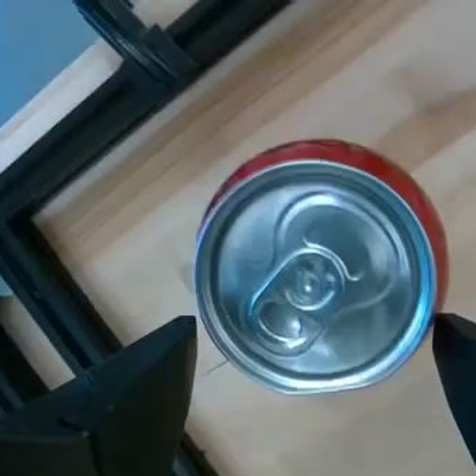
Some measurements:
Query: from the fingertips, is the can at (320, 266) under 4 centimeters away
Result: yep
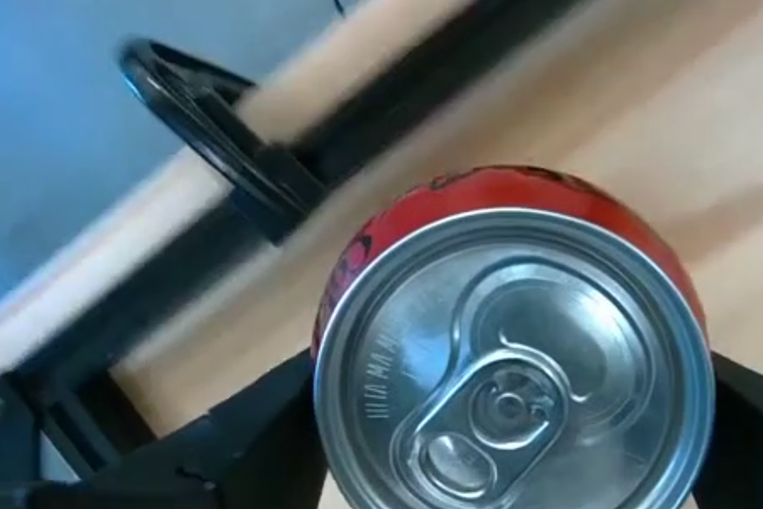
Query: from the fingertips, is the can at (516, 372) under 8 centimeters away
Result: yep
